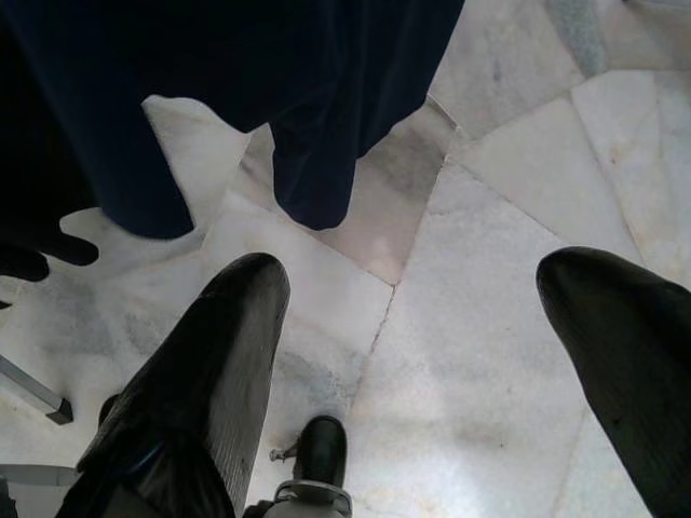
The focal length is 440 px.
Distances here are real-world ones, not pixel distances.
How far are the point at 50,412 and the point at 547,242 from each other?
2.586 feet

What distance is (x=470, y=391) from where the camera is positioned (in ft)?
2.107

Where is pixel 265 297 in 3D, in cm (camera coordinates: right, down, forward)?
(-1.6, 0.8, 8.4)

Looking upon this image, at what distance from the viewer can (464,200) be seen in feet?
2.294

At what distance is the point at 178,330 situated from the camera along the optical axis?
0.219 feet

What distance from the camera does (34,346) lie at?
0.656 meters

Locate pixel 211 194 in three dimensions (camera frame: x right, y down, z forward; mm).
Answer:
(-219, -98, 701)

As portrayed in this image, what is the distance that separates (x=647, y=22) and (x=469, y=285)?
1.957ft

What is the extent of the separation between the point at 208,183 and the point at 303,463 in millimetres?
449

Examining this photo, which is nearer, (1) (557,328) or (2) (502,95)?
(1) (557,328)

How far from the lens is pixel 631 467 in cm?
7.3

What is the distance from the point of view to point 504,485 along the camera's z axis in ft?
2.025

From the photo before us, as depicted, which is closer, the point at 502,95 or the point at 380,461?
the point at 380,461

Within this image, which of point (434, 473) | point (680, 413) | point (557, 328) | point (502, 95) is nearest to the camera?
point (680, 413)

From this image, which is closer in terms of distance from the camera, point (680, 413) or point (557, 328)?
point (680, 413)

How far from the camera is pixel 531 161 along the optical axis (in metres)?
0.715

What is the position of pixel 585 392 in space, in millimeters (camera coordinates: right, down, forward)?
(49, 28, 87)

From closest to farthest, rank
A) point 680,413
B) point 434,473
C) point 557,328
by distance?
point 680,413 → point 557,328 → point 434,473

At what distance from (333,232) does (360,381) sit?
233 millimetres

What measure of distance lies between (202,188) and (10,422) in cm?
44.9

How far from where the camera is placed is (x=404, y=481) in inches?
24.39

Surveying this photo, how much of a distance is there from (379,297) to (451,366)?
0.150m

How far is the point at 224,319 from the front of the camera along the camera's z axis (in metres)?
0.068
